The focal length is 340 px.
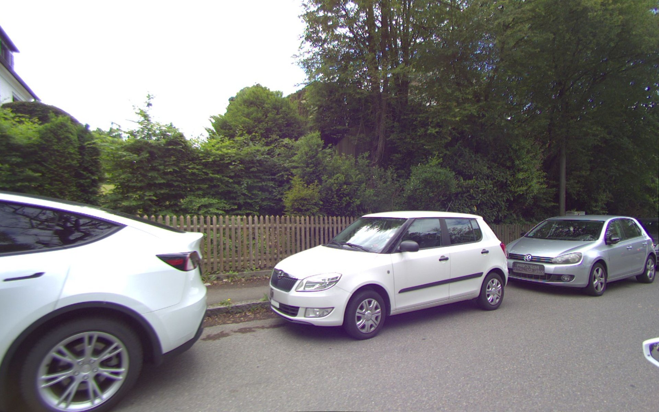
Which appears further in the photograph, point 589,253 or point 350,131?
point 350,131

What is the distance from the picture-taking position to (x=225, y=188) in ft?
26.0

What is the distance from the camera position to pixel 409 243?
423 centimetres

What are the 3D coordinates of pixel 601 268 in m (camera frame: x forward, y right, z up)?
(6.47, 5.17, -1.10)

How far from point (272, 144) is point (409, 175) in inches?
164

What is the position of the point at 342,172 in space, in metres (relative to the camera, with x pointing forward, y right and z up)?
(7.81, 0.25, 0.80)

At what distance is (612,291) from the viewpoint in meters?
6.46

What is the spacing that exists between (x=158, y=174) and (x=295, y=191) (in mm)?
2884

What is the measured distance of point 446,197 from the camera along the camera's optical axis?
9.97 meters

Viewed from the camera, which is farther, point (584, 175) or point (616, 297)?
point (584, 175)

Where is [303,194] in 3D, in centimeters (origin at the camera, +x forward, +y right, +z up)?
(739, -61, 30)

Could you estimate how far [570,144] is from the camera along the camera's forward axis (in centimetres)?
1132

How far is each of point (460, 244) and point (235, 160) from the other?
17.8 ft

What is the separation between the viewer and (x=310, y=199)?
24.2ft

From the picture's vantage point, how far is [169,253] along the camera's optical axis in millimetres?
2853

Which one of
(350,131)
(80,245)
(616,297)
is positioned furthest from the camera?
(350,131)

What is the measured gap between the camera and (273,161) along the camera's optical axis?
28.0 feet

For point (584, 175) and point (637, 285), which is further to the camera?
point (584, 175)

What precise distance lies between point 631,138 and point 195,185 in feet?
53.7

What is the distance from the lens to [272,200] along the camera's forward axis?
8790 mm

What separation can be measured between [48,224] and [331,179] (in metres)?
5.53

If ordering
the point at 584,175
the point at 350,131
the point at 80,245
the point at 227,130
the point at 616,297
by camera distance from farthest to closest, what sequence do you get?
the point at 584,175 > the point at 350,131 > the point at 227,130 > the point at 616,297 > the point at 80,245

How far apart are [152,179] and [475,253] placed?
6.23m
